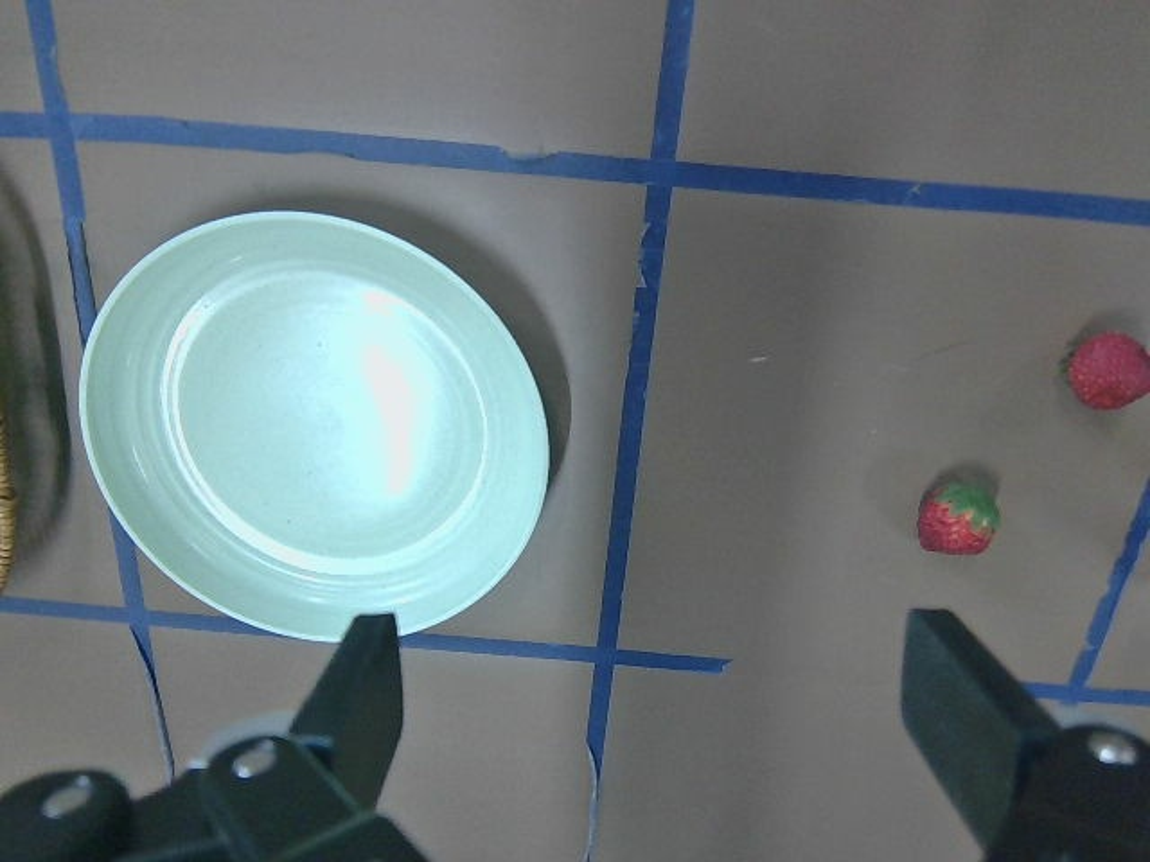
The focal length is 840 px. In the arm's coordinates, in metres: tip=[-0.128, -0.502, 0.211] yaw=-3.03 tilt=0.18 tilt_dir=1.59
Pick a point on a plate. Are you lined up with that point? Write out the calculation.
Plate: pixel (313, 422)
Where the gripper would land: (634, 331)
Error right in the picture ≈ -0.141 m
Error up in the picture ≈ -0.039 m
Picture right, in the arm's axes = (cos(yaw), sin(yaw)) = (cos(-3.03), sin(-3.03)) = (-0.994, -0.111)
Picture up, in the arm's axes = (-sin(yaw), cos(yaw)) = (0.111, -0.994)
Move = error right × picture right + error up × picture up = -0.141 × (-0.994, -0.111) + (-0.039) × (0.111, -0.994) = (0.136, 0.054) m
New position = tip + move = (-0.128, -0.502) + (0.136, 0.054) = (0.008, -0.448) m
Distance to move = √(0.136² + 0.054²) = 0.146 m
Lined up (within 0.02 m)? 0.146 ≥ 0.02, so no
